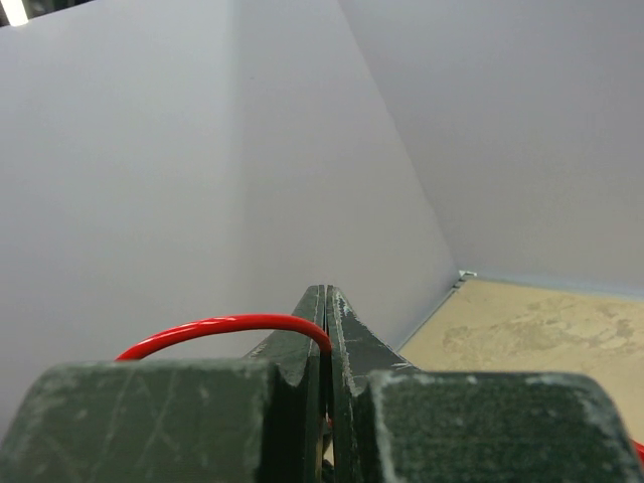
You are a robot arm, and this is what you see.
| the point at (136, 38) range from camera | 70 centimetres. |
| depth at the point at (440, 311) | 101 centimetres. |
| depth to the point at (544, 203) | 81 centimetres. |
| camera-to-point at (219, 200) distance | 78 centimetres. |
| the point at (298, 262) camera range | 88 centimetres. |
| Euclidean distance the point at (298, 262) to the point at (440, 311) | 40 centimetres. |
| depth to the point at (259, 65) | 81 centimetres. |
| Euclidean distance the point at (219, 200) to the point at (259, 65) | 29 centimetres. |
